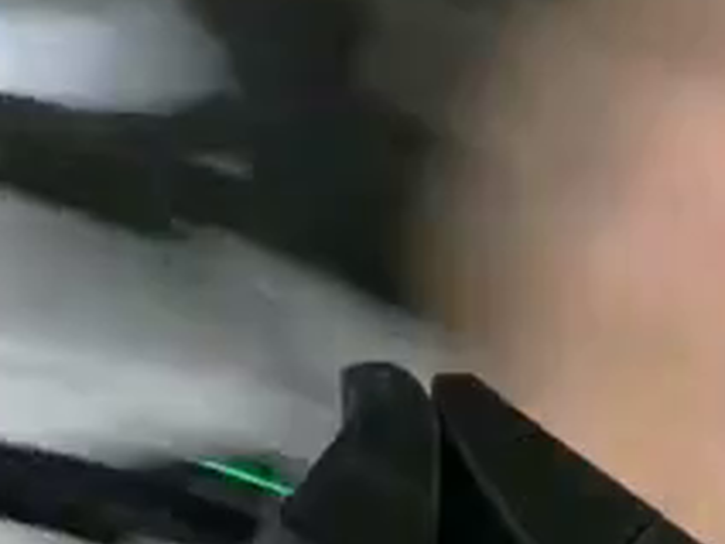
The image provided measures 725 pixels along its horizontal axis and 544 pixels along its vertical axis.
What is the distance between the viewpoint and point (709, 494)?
264mm

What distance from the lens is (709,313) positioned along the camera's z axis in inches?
11.09

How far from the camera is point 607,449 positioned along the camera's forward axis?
0.32 m

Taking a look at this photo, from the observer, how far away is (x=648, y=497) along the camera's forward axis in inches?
11.38

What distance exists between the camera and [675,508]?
0.903 feet
